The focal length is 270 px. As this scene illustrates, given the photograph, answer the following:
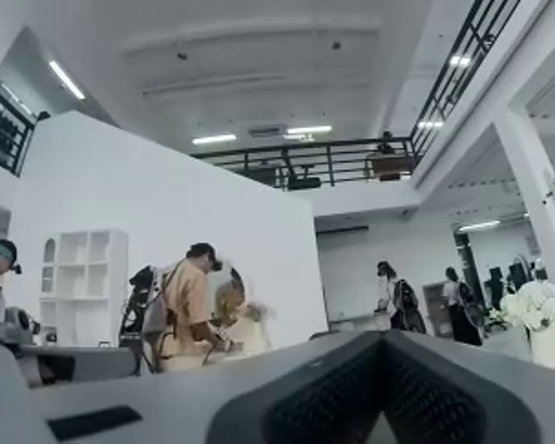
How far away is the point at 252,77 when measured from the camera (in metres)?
6.332

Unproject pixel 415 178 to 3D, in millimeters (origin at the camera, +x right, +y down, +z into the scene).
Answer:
(2123, -687, 3915)

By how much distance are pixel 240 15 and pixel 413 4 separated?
3.343 meters

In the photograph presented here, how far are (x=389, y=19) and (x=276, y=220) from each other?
4.656m

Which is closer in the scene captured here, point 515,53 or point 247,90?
point 515,53

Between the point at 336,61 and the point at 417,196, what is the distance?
12.601 ft

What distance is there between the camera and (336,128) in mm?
8120

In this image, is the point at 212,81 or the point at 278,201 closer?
the point at 278,201

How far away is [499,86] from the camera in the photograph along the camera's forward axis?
5.348ft

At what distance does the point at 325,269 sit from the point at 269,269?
260.6cm

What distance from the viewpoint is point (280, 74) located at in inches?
243.90

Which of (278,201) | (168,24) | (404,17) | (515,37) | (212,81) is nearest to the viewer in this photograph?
(515,37)

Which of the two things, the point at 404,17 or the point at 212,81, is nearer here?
the point at 404,17

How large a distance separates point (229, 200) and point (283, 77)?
15.403ft

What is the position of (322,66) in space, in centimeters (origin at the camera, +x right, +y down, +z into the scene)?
(84.0, -361.5, 589.2)

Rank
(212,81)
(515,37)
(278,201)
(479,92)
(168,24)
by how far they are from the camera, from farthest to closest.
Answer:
(212,81)
(168,24)
(278,201)
(479,92)
(515,37)

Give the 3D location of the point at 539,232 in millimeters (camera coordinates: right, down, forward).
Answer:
(1905, 134, 1433)

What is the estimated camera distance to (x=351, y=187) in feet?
14.034

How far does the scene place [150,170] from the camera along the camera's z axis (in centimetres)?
308.5

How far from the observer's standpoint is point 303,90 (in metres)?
6.663

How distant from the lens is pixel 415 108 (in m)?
6.859

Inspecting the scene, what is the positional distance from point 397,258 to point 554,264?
3.596 m

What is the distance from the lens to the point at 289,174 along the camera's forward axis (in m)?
4.877
